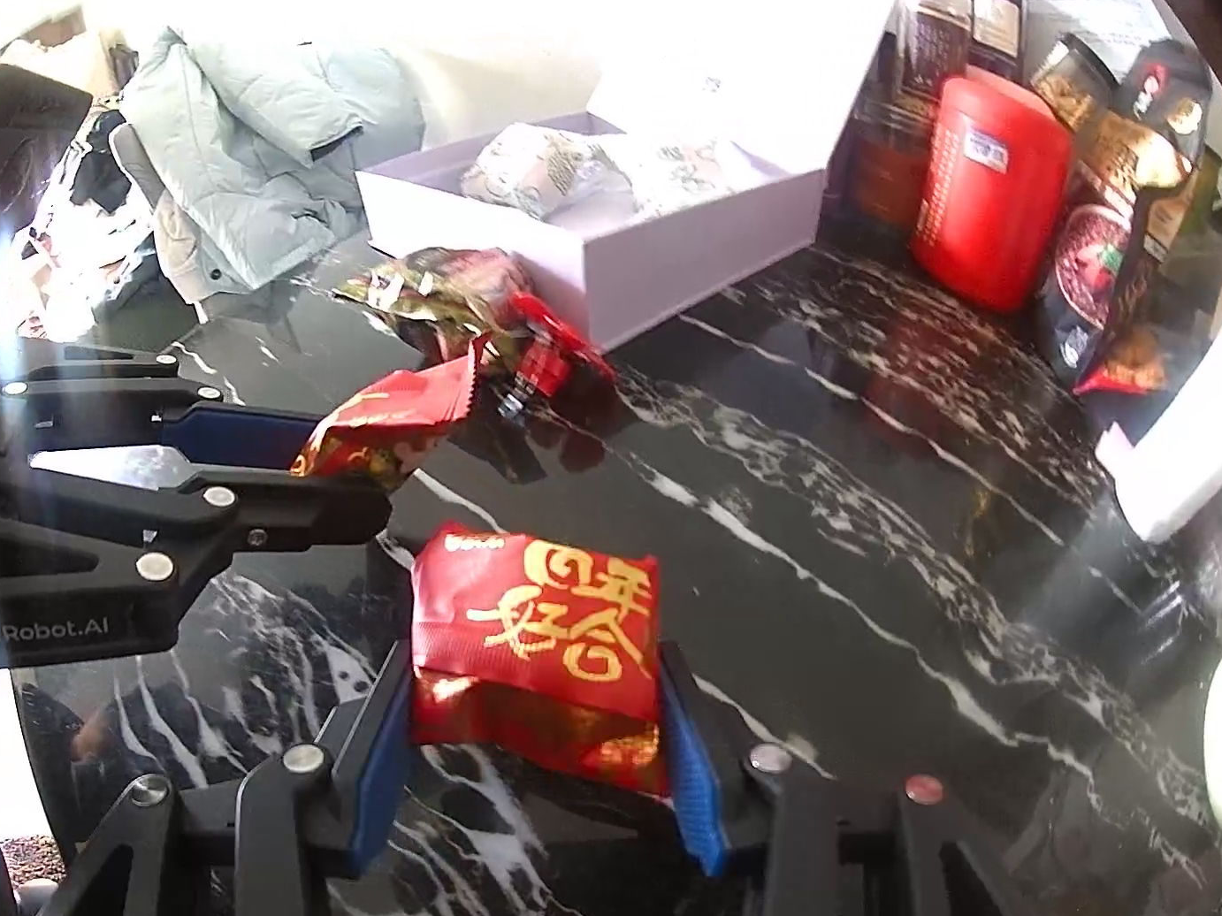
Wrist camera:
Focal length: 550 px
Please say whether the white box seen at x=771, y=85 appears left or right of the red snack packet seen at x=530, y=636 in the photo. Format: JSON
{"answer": "right"}

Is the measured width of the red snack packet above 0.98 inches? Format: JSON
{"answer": true}

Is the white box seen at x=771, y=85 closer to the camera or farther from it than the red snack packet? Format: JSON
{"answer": "farther"}

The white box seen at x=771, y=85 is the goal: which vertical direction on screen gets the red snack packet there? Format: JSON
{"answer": "up"}

